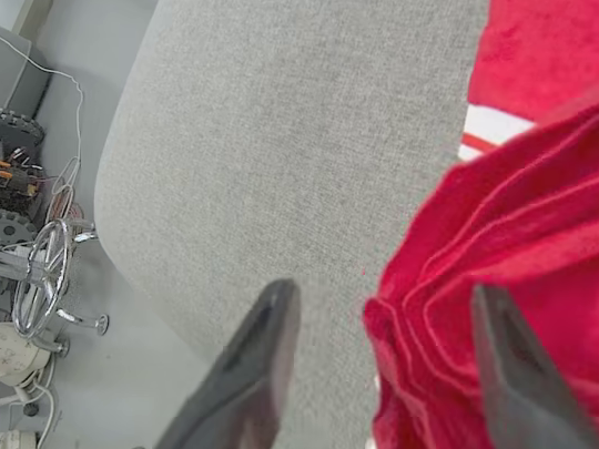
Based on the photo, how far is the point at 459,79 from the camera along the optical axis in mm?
190

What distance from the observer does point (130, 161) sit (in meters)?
0.434

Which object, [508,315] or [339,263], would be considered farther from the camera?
[339,263]

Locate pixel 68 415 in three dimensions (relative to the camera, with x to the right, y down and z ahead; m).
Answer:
(-0.597, 0.498, 1.458)

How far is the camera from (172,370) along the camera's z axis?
115.1cm

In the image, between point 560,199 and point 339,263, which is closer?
point 560,199

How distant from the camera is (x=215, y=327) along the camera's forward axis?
0.297m

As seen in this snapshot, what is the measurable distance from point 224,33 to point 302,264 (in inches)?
7.21

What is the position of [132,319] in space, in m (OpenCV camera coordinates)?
(-0.399, 0.233, 1.357)

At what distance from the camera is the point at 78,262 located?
171.3cm

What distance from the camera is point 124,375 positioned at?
1.305m

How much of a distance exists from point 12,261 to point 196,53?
59.86 inches

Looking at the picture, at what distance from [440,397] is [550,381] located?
0.034m

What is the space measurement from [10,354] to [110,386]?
1.132 feet

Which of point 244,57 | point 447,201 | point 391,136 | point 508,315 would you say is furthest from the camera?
point 244,57

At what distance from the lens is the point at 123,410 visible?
4.154ft

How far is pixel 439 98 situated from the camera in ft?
0.641

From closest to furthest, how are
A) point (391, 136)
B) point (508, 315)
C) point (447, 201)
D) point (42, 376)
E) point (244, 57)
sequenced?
point (508, 315)
point (447, 201)
point (391, 136)
point (244, 57)
point (42, 376)

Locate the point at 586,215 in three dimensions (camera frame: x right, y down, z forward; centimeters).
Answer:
(5.6, -0.2, 10.0)

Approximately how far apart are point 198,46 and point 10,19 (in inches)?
94.28

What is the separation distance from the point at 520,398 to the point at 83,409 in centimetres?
152.2

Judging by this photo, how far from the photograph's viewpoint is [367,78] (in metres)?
0.231
